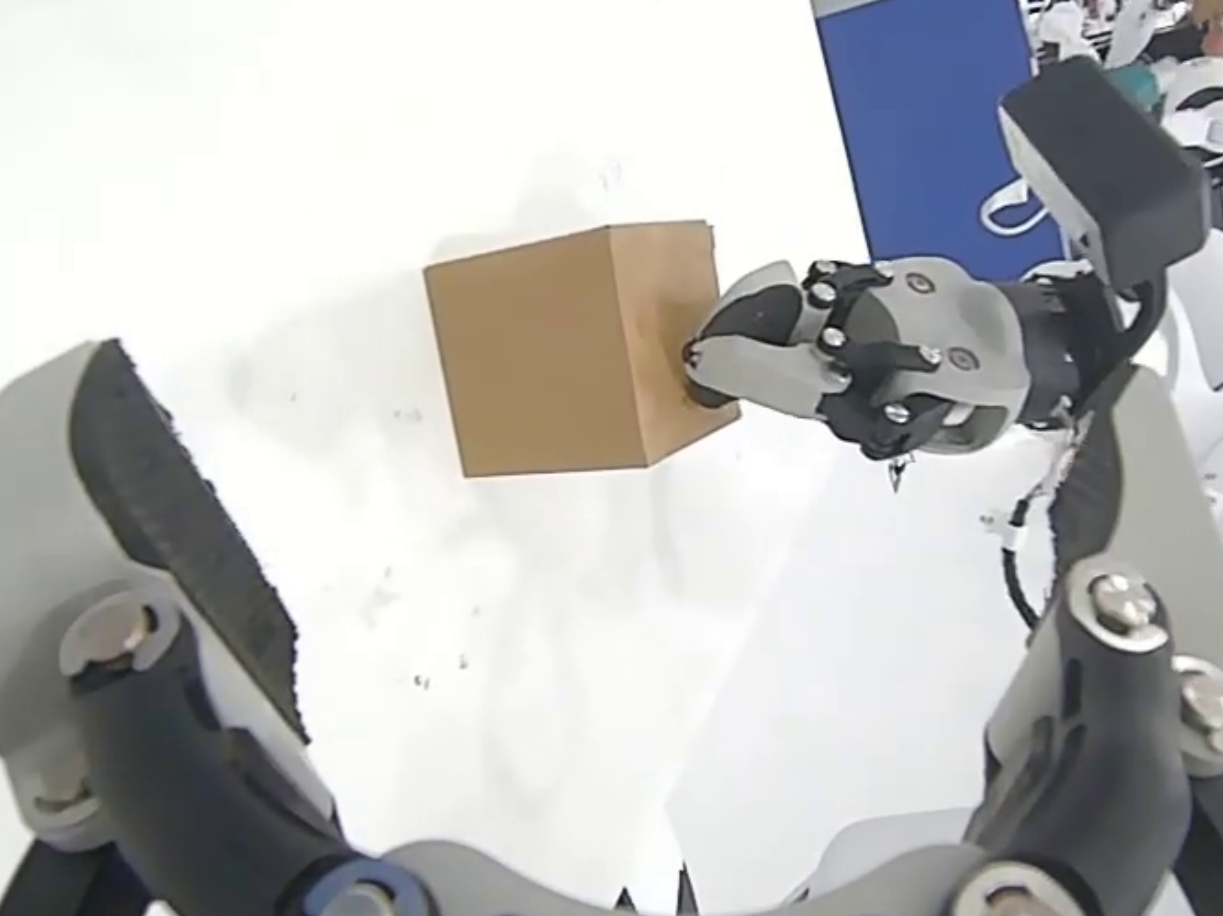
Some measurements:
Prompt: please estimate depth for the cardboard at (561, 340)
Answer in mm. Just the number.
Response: 298

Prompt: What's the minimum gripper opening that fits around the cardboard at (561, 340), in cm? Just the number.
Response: 9.1

